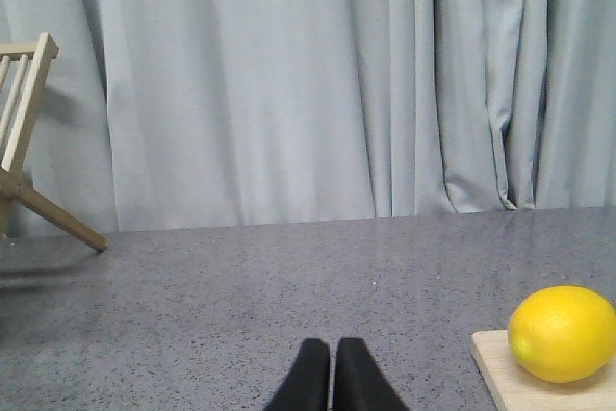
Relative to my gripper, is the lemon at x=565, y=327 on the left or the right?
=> Right!
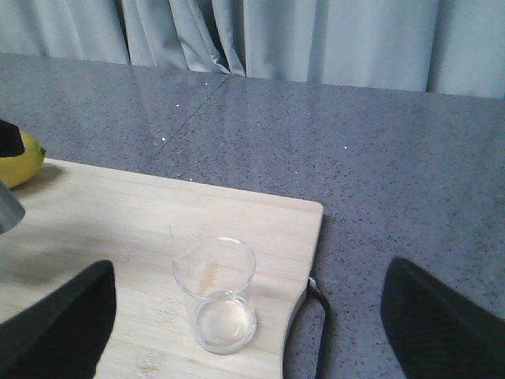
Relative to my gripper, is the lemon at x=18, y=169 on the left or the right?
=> Left!
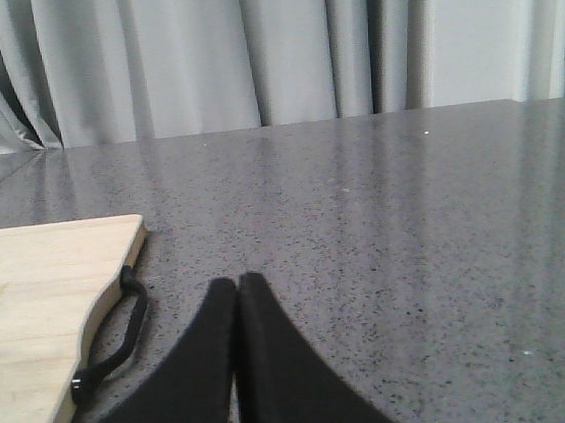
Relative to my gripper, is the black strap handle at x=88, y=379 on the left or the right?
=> Left!
